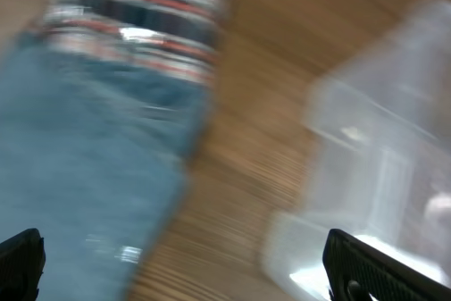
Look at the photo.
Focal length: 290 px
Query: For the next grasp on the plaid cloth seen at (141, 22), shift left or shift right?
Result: Looks like left.
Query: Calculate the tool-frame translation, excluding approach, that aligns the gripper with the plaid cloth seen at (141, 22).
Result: The gripper should go 0.047 m to the left and 0.050 m up.
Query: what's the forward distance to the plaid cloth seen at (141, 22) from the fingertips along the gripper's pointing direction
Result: 0.251 m along the approach axis.
